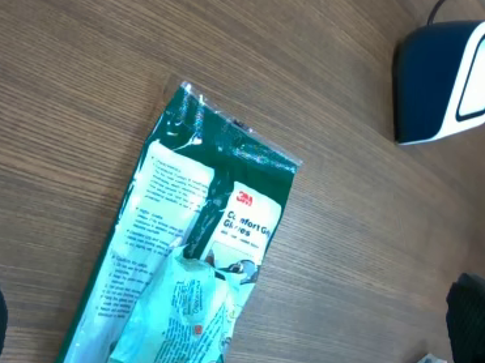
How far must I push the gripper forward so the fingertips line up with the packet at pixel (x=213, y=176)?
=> 19.6cm
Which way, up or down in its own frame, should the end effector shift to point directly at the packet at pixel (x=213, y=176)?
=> down
